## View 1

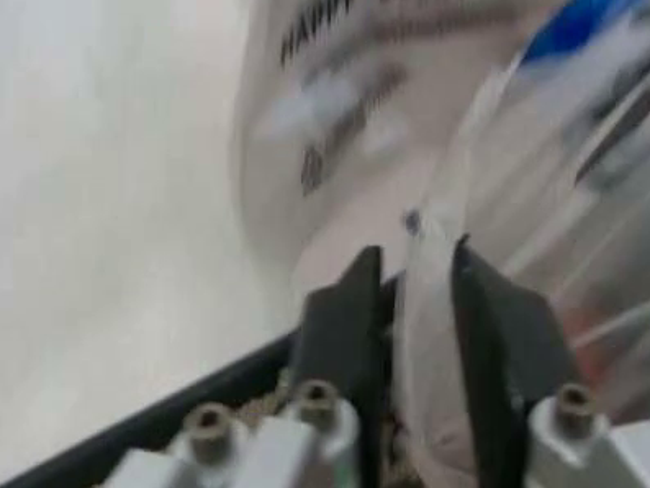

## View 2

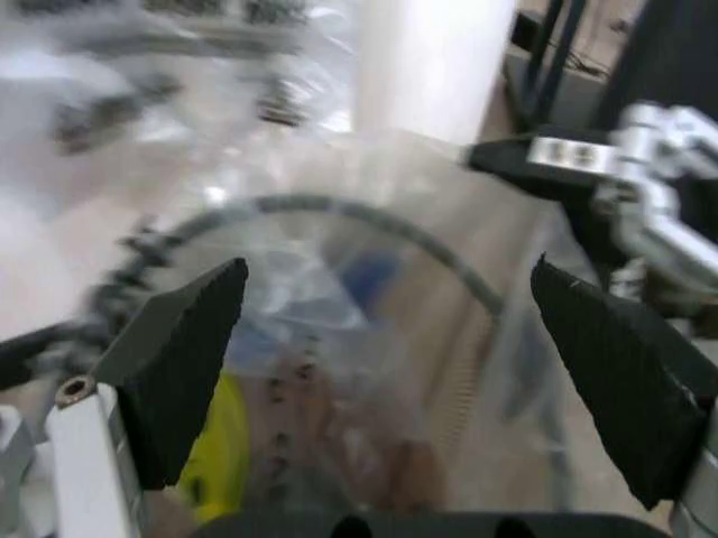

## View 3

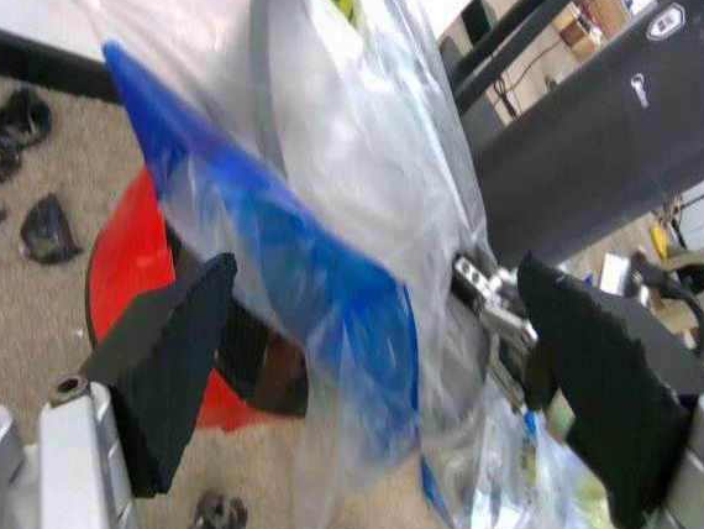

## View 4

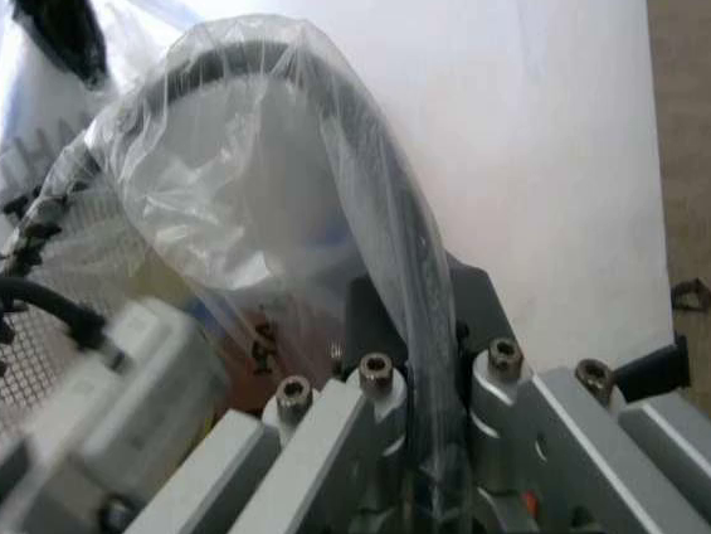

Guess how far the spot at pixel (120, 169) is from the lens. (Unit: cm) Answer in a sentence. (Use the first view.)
The spot at pixel (120, 169) appears at a camera distance of 36.5 cm.
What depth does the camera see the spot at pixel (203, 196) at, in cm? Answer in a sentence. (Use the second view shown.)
The estimated depth of the spot at pixel (203, 196) from the camera is 21.8 cm.
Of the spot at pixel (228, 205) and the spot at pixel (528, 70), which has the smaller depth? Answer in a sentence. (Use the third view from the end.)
Of the spot at pixel (528, 70) and the spot at pixel (228, 205), the one nearer the lens is the spot at pixel (228, 205).
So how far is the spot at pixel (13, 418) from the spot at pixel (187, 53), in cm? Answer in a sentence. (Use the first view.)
The spot at pixel (187, 53) lies at a distance from the spot at pixel (13, 418) of about 26.6 cm.
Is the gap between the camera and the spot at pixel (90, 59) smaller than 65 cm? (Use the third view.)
yep
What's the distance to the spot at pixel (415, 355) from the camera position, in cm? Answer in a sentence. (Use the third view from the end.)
The image puts the spot at pixel (415, 355) at a depth of 26.4 cm.
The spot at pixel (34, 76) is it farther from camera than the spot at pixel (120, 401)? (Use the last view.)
yep
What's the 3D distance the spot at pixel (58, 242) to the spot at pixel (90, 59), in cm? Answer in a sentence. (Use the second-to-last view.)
The 3D distance between the spot at pixel (58, 242) and the spot at pixel (90, 59) comes to 17.8 cm.
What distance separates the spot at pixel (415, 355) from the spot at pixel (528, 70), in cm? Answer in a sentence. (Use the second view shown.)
The estimated distance from the spot at pixel (528, 70) to the spot at pixel (415, 355) is 112.6 cm.
